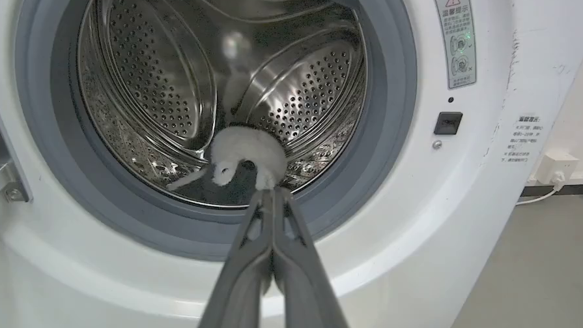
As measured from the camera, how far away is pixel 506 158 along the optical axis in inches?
12.21

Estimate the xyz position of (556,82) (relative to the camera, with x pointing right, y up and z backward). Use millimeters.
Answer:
(228, 70, -278)

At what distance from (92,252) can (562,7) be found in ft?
1.60

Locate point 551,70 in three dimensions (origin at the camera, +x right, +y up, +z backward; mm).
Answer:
(219, 79, -272)

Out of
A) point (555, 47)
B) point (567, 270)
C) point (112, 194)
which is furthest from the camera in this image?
point (567, 270)

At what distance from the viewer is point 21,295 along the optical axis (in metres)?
0.33

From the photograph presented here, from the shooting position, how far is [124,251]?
33.9 cm

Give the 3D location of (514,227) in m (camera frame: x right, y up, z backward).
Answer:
(0.650, -0.185, -0.930)

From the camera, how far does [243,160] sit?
0.54 metres

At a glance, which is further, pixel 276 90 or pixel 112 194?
pixel 276 90

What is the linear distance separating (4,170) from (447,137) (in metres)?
0.41

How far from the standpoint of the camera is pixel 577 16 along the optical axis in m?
0.25

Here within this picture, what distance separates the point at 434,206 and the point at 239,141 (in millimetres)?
348

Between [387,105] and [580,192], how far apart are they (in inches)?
48.81

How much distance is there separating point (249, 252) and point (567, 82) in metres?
0.33

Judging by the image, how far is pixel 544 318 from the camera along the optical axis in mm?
671

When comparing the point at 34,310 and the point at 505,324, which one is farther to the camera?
the point at 505,324

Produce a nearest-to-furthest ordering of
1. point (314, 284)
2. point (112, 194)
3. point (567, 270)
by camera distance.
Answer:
point (314, 284), point (112, 194), point (567, 270)

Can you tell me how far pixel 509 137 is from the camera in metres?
0.30

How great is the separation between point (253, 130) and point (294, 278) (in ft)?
1.80

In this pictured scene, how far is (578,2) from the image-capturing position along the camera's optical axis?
0.25m

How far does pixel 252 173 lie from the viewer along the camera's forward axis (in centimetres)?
54.0
